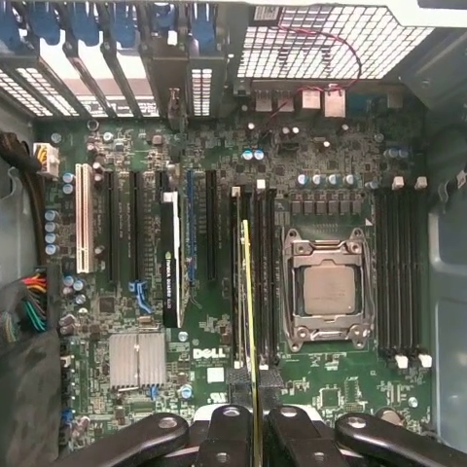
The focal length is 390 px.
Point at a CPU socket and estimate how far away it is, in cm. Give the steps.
Pixel: (328, 289)
Endpoints: (327, 241), (329, 340)
Span in the image = √((329 − 327)² + (340 − 241)²) = 99 px
Actual span ≈ 8.3 cm
Distance from the camera = focal length × actual span / span in the image = 390 × 8.3 / 99 = 32.7 cm
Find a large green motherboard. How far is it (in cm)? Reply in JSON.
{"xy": [337, 377], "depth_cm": 32.5}
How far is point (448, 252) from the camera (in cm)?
31.2
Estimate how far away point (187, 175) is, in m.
0.315
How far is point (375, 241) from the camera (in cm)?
32.9
